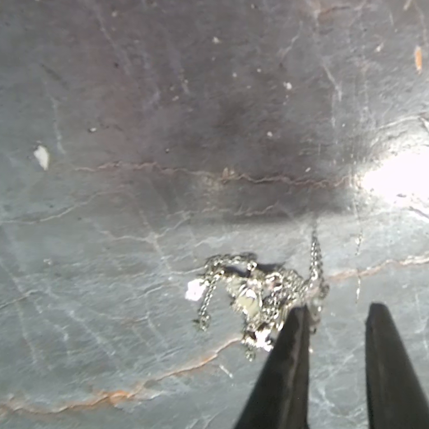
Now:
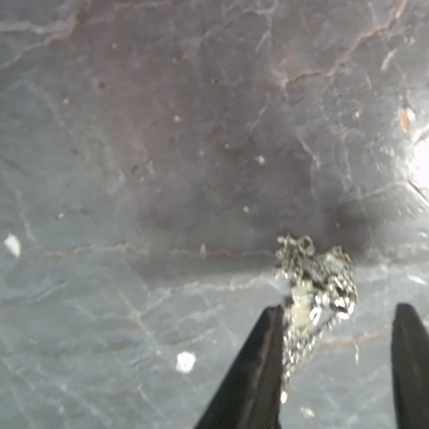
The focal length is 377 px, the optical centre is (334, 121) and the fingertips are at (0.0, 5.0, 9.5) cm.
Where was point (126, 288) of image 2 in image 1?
[147, 209]
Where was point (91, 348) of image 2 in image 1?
[104, 271]
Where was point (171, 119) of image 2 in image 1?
[210, 39]
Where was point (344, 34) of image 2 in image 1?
out of view
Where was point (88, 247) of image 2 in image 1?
[116, 164]
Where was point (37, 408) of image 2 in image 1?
[41, 335]
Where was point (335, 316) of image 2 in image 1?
[342, 248]
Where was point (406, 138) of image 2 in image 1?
[419, 75]
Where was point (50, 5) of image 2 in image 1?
out of view
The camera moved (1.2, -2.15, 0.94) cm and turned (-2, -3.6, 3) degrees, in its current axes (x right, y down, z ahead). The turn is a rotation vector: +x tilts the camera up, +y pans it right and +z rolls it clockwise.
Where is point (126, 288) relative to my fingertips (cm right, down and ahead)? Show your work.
In image 1: (147, 209)
Lens distortion: small
With the camera's turn undone = (147, 209) rotated by (2, 3.6, -3) degrees = (181, 202)
Disparity in y = 202 - 288 = -86 px
Pixels from centre = 202 - 121 = 81 px
Depth = (focal length * move down - pixels from centre * move ahead) / disparity = (377 * (-2.15) - 81 * 0.94) / (-86) = (-810.55 - 76.14) / (-86) = -886.69 / (-86) = 10.3 cm
Right of the camera ~ -5.7 cm
Down from the camera ~ 4.3 cm
From the fingertips = (right, down, depth) - fingertips = (-5.7, 4.3, 10.3) - (0.0, 5.0, 9.5) = (-5.7, -0.7, 0.8) cm
Between the fingers? no
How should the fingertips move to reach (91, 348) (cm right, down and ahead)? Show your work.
In image 1: (104, 271)
Lens distortion: small
With the camera's turn undone = (104, 271) rotated by (2, 3.6, -3) degrees = (145, 262)
Disparity in y = 262 - 348 = -86 px
Pixels from centre = 262 - 121 = 141 px
Depth = (focal length * move down - pixels from centre * move ahead) / disparity = (377 * (-2.15) - 141 * 0.94) / (-86) = (-810.55 - 132.54) / (-86) = -943.09 / (-86) = 11.0 cm
Right of the camera ~ -7.1 cm
Down from the camera ~ 6.3 cm
From the fingertips = (right, down, depth) - fingertips = (-7.1, 6.3, 11.0) - (0.0, 5.0, 9.5) = (-7.1, 1.3, 1.5) cm
Between the fingers? no
